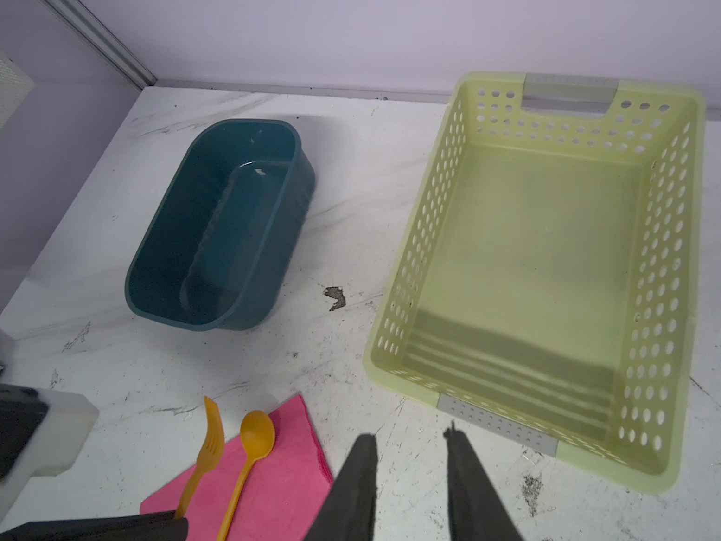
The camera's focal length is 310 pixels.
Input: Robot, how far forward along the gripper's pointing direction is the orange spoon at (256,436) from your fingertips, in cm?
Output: about 14.8 cm
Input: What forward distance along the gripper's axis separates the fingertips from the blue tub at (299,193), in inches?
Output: about 12.3 in
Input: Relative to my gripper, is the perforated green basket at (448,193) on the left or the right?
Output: right
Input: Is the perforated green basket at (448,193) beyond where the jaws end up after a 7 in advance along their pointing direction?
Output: yes
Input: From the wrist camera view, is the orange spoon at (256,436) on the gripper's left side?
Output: yes
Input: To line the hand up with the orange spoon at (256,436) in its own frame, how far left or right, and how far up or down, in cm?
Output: left by 14.8 cm and down by 19.3 cm
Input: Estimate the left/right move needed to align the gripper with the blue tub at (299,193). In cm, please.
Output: left by 12.4 cm
